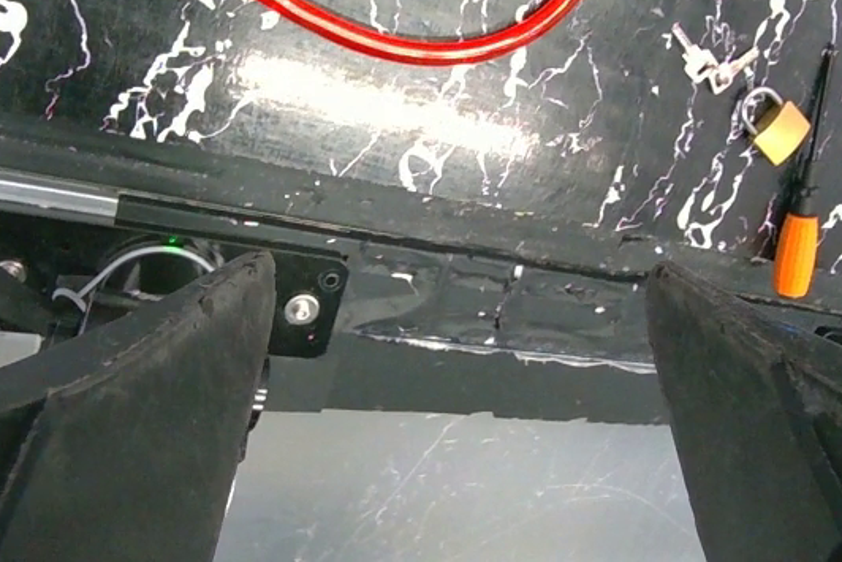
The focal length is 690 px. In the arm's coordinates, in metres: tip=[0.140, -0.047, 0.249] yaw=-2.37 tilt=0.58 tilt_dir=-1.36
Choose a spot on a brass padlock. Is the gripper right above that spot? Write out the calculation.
Brass padlock: at (779, 130)
Going straight down, the gripper lands at: (310, 56)
Offset right in the image ≈ 0.304 m
Offset up in the image ≈ -0.067 m
Image right, in the arm's axes = (cos(yaw), sin(yaw)) = (cos(-2.37), sin(-2.37)) = (-0.717, -0.697)
Image up, in the arm's axes = (-sin(yaw), cos(yaw)) = (0.697, -0.717)
Move = offset right × image right + offset up × image up = 0.304 × (-0.717, -0.697) + (-0.067) × (0.697, -0.717) = (-0.265, -0.164) m
New position = tip + move = (0.140, -0.047) + (-0.265, -0.164) = (-0.125, -0.211) m
Distance to move = √((-0.265)² + (-0.164)²) = 0.312 m
Lined up (within 0.02 m)? 0.312 ≥ 0.02, so no
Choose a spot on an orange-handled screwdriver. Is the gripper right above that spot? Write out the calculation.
Orange-handled screwdriver: at (798, 238)
Going straight down, the gripper lands at: (310, 56)
Offset right in the image ≈ 0.335 m
Offset up in the image ≈ -0.150 m
Image right, in the arm's axes = (cos(yaw), sin(yaw)) = (cos(-2.37), sin(-2.37)) = (-0.717, -0.697)
Image up, in the arm's axes = (-sin(yaw), cos(yaw)) = (0.697, -0.717)
Move = offset right × image right + offset up × image up = 0.335 × (-0.717, -0.697) + (-0.150) × (0.697, -0.717) = (-0.345, -0.126) m
New position = tip + move = (0.140, -0.047) + (-0.345, -0.126) = (-0.205, -0.173) m
Distance to move = √((-0.345)² + (-0.126)²) = 0.367 m
Lined up (within 0.02 m)? 0.367 ≥ 0.02, so no
